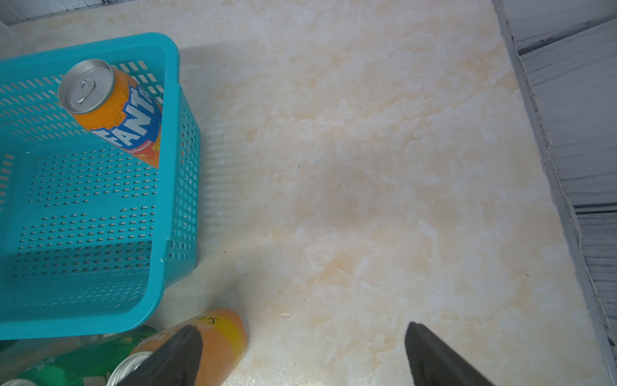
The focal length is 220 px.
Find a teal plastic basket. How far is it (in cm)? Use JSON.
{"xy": [99, 216], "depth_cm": 29.9}
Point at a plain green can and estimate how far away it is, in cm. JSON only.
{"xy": [82, 367], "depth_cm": 17.5}
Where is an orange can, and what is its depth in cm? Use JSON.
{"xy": [110, 105], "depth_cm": 19.5}
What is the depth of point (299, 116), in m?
0.30
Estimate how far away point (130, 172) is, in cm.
30.7
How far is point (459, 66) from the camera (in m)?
0.29
